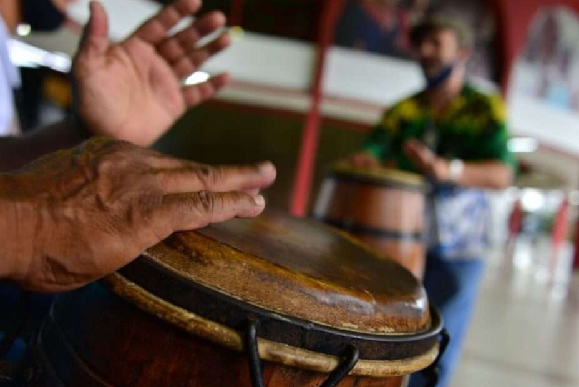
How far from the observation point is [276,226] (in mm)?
854

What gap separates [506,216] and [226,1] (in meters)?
10.2

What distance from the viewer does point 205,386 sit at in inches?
20.6

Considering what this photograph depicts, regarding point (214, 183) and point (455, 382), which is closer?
point (214, 183)

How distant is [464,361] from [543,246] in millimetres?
19579

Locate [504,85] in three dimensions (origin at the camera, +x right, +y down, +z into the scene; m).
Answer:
(4.41, -2.21, 9.77)

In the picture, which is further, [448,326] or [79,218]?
[448,326]

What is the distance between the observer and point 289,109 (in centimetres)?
1033

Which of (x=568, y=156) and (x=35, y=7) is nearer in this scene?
(x=35, y=7)

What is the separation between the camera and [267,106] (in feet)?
34.4

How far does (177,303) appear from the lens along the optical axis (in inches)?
20.4

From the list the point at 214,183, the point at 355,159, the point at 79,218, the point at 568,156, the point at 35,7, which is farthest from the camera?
the point at 568,156

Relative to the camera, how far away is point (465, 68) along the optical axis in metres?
2.20

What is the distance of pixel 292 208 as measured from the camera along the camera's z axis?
978 centimetres

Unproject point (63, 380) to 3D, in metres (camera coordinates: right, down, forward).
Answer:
(-0.28, 0.23, 0.57)

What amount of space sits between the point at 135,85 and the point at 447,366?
61.6 inches

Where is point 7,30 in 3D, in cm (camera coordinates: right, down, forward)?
(-96, -55, 164)

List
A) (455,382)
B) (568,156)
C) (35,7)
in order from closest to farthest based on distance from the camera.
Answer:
(35,7), (455,382), (568,156)

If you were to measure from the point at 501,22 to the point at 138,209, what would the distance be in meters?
10.9

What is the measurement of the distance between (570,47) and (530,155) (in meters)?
3.11

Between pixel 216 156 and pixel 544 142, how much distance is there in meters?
7.98

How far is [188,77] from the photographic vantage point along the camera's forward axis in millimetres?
1393

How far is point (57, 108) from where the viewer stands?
1176 cm
